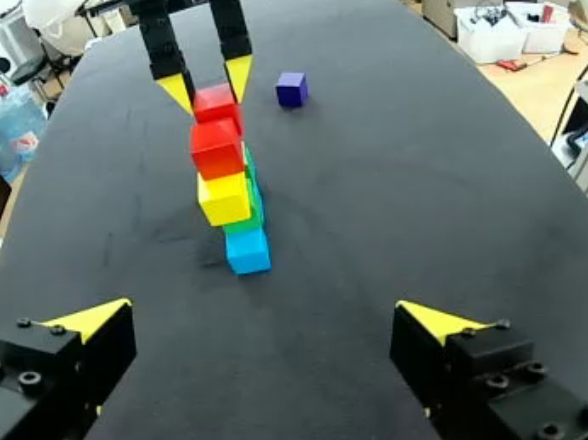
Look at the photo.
Input: Is the yellow cube located at (223, 197)'s width bigger than 2 centimetres?
Output: Yes.
Input: Tell me the distance from the viewpoint to the yellow cube located at (223, 197).
Output: About 24.4 centimetres.
Input: What gripper opening do I need for the red cube located at (216, 138)?
Output: About 3.5 centimetres.
